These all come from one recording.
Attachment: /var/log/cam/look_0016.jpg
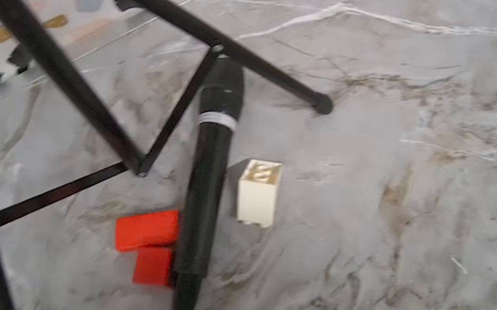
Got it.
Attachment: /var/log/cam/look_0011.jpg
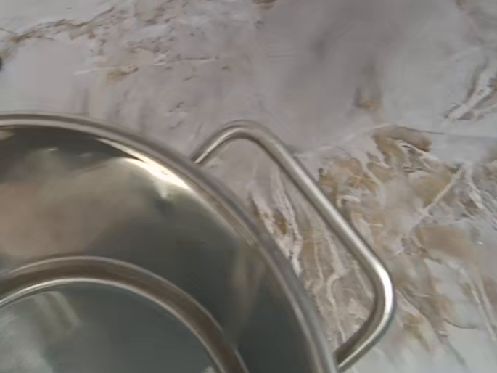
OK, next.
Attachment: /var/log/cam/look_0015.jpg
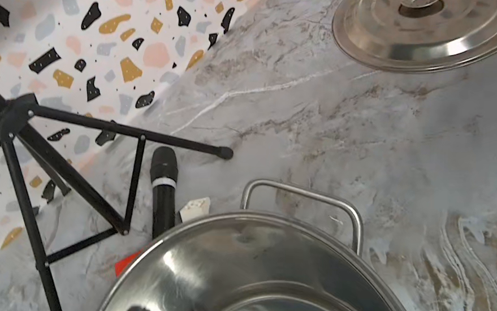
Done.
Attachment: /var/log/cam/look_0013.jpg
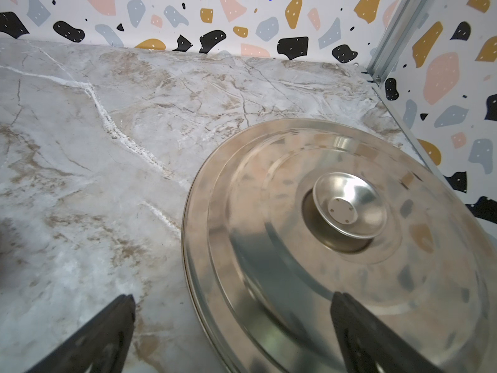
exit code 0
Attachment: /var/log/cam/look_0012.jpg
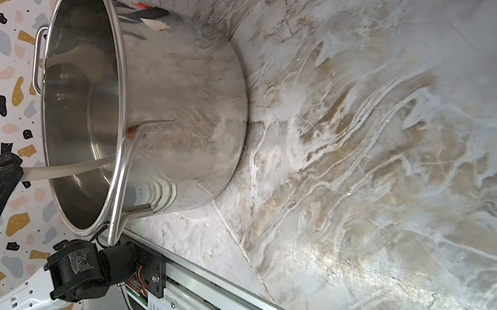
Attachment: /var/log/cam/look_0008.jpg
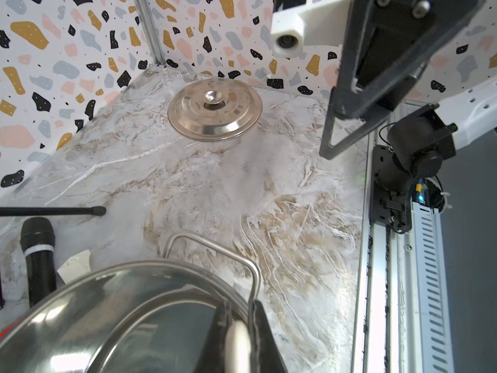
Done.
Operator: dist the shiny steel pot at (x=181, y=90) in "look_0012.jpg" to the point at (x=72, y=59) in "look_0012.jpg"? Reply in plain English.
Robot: About 22.1cm.
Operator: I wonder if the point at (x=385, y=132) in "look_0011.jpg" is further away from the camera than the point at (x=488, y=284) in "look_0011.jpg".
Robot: Yes
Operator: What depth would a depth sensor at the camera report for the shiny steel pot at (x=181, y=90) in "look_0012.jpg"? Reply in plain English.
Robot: Estimated at 27.9cm.
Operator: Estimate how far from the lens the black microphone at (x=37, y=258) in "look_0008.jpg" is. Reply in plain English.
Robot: That's 32.7cm.
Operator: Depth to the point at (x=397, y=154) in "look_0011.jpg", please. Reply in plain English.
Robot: Roughly 43.7cm.
